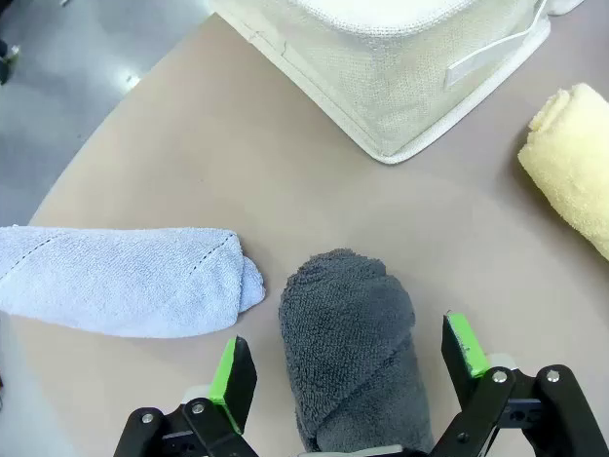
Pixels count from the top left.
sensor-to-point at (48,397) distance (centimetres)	30.9
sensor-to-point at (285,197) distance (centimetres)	26.5
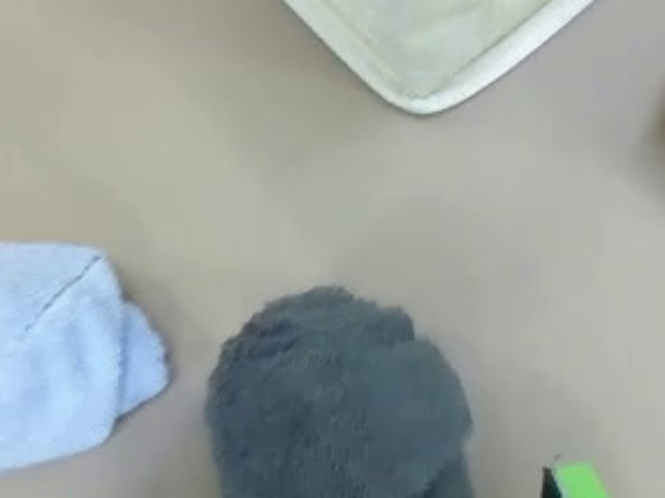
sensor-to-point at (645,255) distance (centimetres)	28.6
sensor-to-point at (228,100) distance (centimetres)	30.4
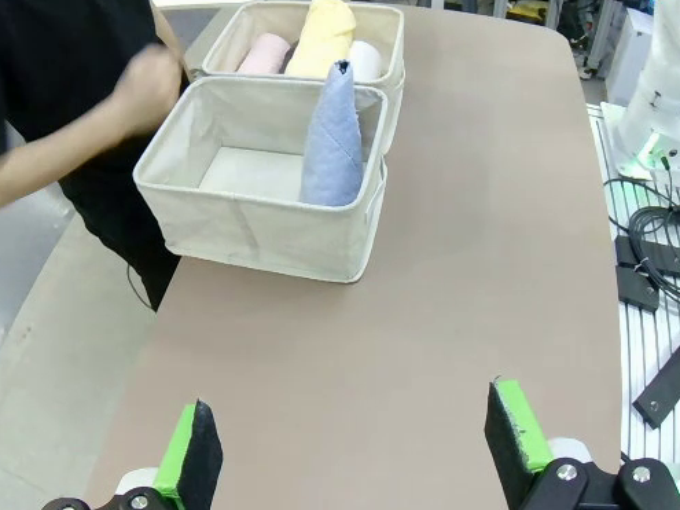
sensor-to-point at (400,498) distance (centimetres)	47.8
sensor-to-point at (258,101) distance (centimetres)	68.4
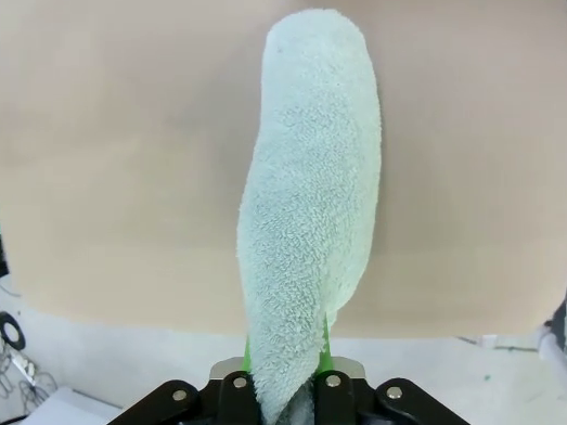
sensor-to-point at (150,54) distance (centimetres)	30.5
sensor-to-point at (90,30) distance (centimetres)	31.1
